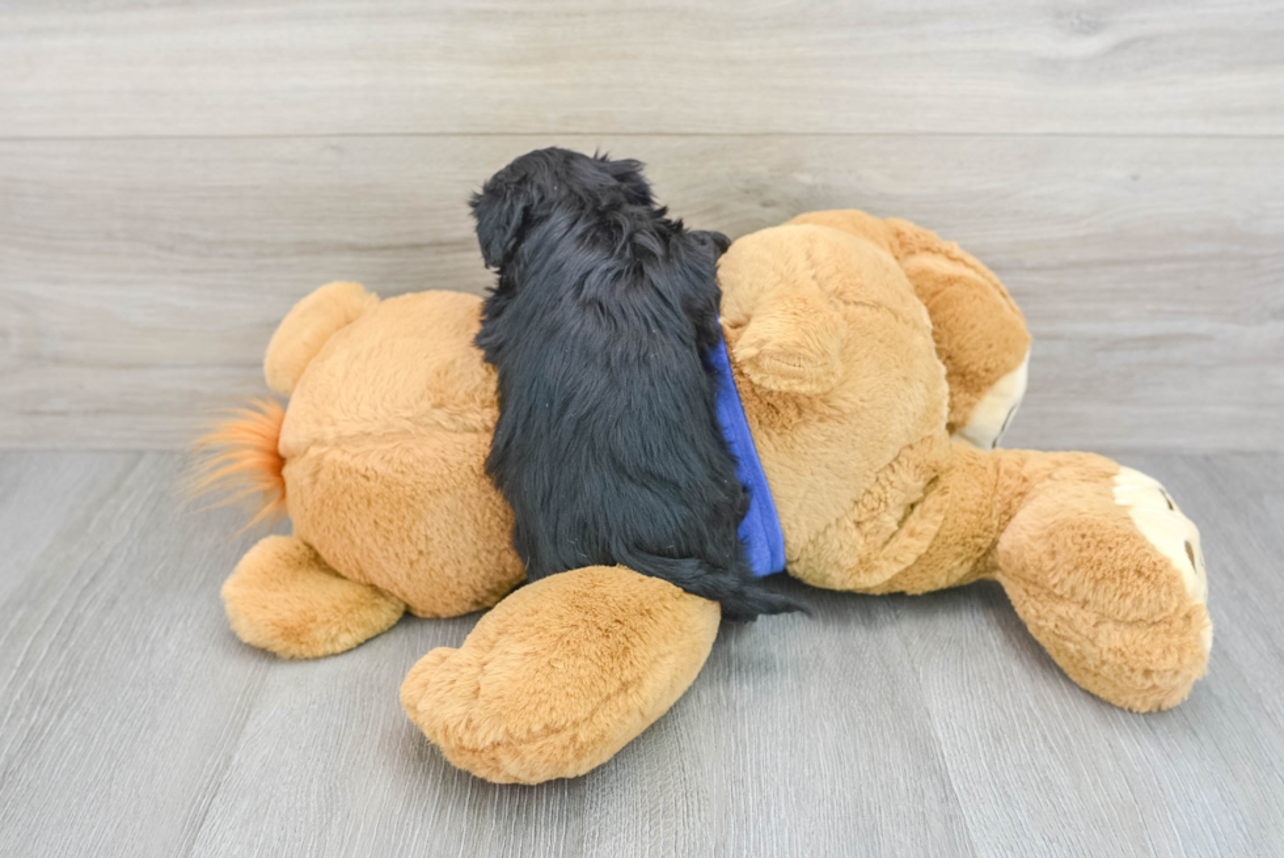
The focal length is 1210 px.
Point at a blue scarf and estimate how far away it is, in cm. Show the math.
Location: (748, 473)
Opposite edges: (717, 345), (772, 573)
Apparent size = √((772 − 717)² + (573 − 345)²) = 235 px
Actual size ≈ 12.9 cm
Depth = focal length × actual size / apparent size = 1210 × 12.9 / 235 = 66.4 cm
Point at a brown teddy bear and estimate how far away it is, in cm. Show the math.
Location: (835, 463)
Opposite edges: (206, 478), (1149, 478)
Apparent size = 1149 − 206 = 943 px
Actual size ≈ 53.3 cm
Depth = focal length × actual size / apparent size = 1210 × 53.3 / 943 = 68.4 cm
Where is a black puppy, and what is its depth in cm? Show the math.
Location: (609, 380)
Opposite edges: (550, 148), (727, 616)
Apparent size = √((727 − 550)² + (616 − 148)²) = 500 px
Actual size ≈ 26.5 cm
Depth = focal length × actual size / apparent size = 1210 × 26.5 / 500 = 64.1 cm
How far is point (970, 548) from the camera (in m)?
0.707
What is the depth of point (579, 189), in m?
0.663
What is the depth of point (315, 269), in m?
0.841
